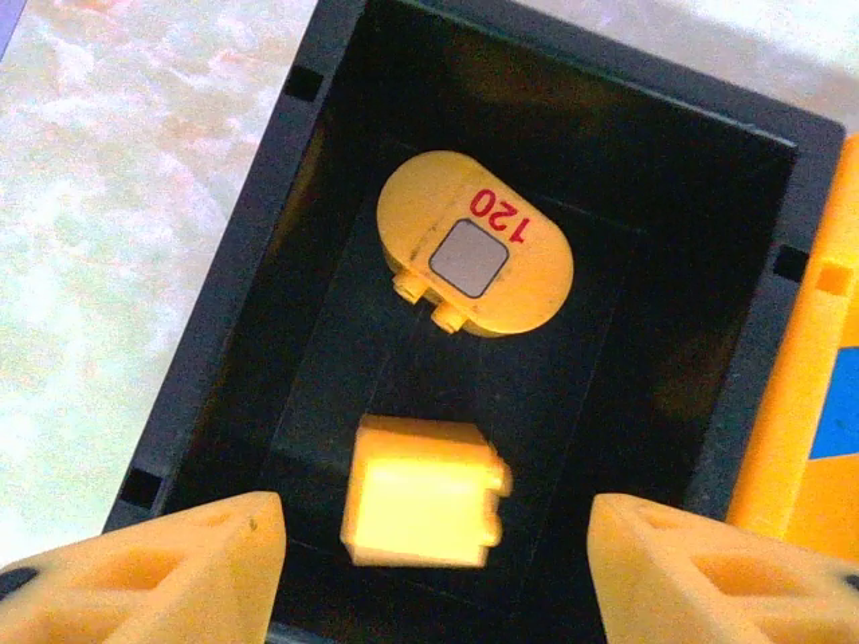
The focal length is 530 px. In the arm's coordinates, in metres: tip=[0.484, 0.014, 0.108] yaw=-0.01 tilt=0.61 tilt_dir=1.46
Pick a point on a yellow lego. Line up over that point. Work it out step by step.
Yellow lego: at (423, 507)
Spot straight below the gripper: (424, 448)
Offset right in the picture ~ 0.000 m
Offset up in the picture ~ -0.016 m
Picture right, in the arm's axes = (cos(yaw), sin(yaw)) = (cos(-0.01), sin(-0.01)) = (1.000, -0.010)
Picture up, in the arm's axes = (-sin(yaw), cos(yaw)) = (0.010, 1.000)
Move = offset right * picture right + offset up * picture up = 0.000 * (1.000, -0.010) + (-0.016) * (0.010, 1.000) = (0.000, -0.016) m
Goal = tip + move = (0.484, 0.014) + (0.000, -0.016) = (0.484, -0.002) m
Length of the move = sqrt(0.000**2 + (-0.016)**2) = 0.016 m
Lined up to begin with (within 0.02 m)? 0.016 < 0.02, so yes
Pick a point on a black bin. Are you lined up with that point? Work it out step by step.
Black bin: at (223, 314)
Spot straight below the gripper: (424, 448)
Offset right in the picture ~ -0.042 m
Offset up in the picture ~ 0.032 m
Picture right, in the arm's axes = (cos(yaw), sin(yaw)) = (cos(-0.01), sin(-0.01)) = (1.000, -0.010)
Picture up, in the arm's axes = (-sin(yaw), cos(yaw)) = (0.010, 1.000)
Move = offset right * picture right + offset up * picture up = -0.042 * (1.000, -0.010) + 0.032 * (0.010, 1.000) = (-0.042, 0.032) m
Goal = tip + move = (0.484, 0.014) + (-0.042, 0.032) = (0.442, 0.046) m
Length of the move = sqrt((-0.042)**2 + 0.032**2) = 0.053 m
Lined up (within 0.02 m)? 0.053 >= 0.02, so no
